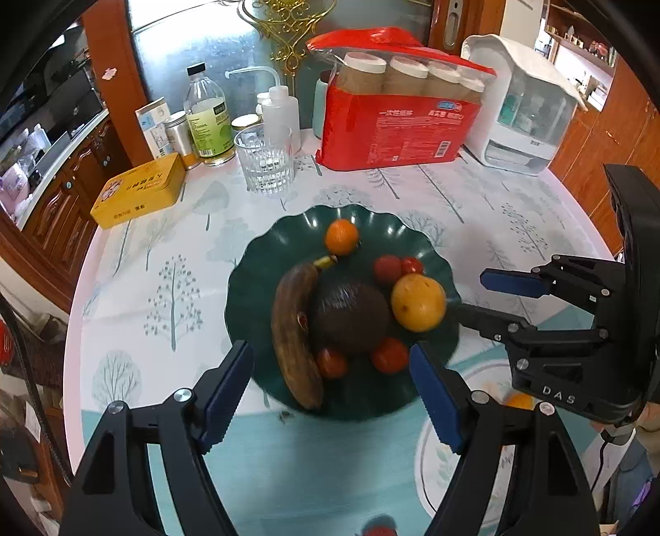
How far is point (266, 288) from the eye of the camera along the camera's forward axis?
0.874 feet

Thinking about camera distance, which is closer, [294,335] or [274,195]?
[294,335]

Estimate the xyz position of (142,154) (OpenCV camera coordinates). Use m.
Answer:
(-0.397, -0.268, 0.385)

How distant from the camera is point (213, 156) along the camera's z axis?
385 millimetres

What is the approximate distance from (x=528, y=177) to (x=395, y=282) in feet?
1.745

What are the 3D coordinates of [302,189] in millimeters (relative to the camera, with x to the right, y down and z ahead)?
(-39, -135, 365)

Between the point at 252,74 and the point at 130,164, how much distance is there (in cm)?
34.9

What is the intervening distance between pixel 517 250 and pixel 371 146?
0.928 feet

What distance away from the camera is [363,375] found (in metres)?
0.225

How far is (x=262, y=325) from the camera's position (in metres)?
0.244

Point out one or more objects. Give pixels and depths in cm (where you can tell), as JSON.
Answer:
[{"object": "yellow tin", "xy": [138, 196], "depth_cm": 31.4}, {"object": "tree-patterned tablecloth", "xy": [165, 264], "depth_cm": 29.2}, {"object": "white squeeze bottle", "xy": [281, 111], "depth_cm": 34.1}, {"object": "dark avocado", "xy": [351, 318], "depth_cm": 19.8}, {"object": "ribbed drinking glass", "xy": [266, 161]}, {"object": "brown overripe banana", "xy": [295, 334], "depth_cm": 21.1}]

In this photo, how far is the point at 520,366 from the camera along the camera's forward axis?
0.319 feet

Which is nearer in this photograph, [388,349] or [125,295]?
[388,349]

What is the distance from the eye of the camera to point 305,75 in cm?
39.4

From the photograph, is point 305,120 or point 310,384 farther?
point 305,120

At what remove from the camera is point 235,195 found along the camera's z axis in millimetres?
360

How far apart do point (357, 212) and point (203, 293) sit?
212mm

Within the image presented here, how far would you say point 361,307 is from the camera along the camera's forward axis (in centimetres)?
20.1
